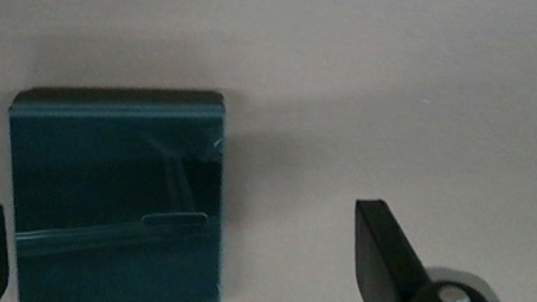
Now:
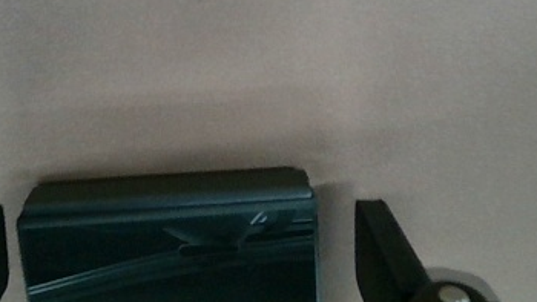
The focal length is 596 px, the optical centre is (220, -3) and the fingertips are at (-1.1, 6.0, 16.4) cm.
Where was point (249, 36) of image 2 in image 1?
out of view
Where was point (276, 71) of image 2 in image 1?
[207, 20]
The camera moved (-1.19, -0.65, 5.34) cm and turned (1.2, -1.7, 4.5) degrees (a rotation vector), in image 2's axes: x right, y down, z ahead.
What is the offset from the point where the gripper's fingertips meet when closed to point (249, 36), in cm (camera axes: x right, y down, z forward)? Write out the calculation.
Same point in image 1: out of view, so can't triangulate
Depth ~ 14.7 cm
Right of the camera = (x - centre x) * depth / focal length = (249 - 220) * 14.7 / 596 = 0.7 cm
Down from the camera = (y - centre y) * depth / focal length = (36 - (-3)) * 14.7 / 596 = 1.0 cm
Offset = (right, down, depth) - fingertips = (0.7, 1.0, 14.7) - (-1.1, 6.0, 16.4) = (1.8, -5.0, -1.7) cm
Between the fingers? no
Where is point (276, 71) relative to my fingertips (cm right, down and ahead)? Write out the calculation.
Same point in image 1: (207, 20)
Lens distortion: small
With the camera's turn undone = (207, 20) rotated by (-1.2, 1.7, -4.5) degrees = (227, 33)
Disparity in x = 227 - 276 = -49 px
Pixels from centre = 227 - 220 = 7 px
Depth = (focal length * move right - pixels from centre * move ahead) / disparity = (596 * (-1.19) - 7 * 5.34) / (-49) = (-709.24 - 37.38) / (-49) = -746.62 / (-49) = 15.2 cm
Right of the camera = (x - centre x) * depth / focal length = (276 - 220) * 15.2 / 596 = 1.4 cm
Down from the camera = (y - centre y) * depth / focal length = (71 - (-3)) * 15.2 / 596 = 1.9 cm
Offset = (right, down, depth) - fingertips = (1.4, 1.9, 15.2) - (-1.1, 6.0, 16.4) = (2.5, -4.1, -1.2) cm
Between the fingers? no
